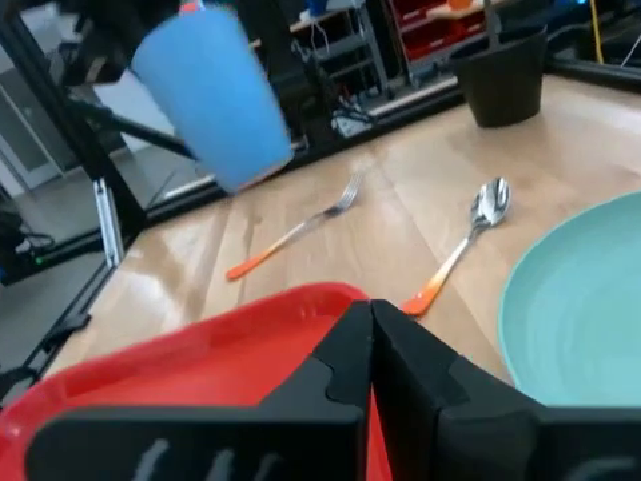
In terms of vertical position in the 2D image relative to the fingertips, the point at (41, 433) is further down.
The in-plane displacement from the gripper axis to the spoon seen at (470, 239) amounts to 11.2 cm right and 6.9 cm down.
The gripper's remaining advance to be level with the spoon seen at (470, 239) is 25.0 cm.
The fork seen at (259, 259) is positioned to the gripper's left.
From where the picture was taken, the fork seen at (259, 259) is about 48.2 cm away.
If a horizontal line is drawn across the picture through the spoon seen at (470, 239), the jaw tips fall below it.
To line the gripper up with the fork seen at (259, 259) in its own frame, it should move 8.4 cm left and 12.9 cm down.
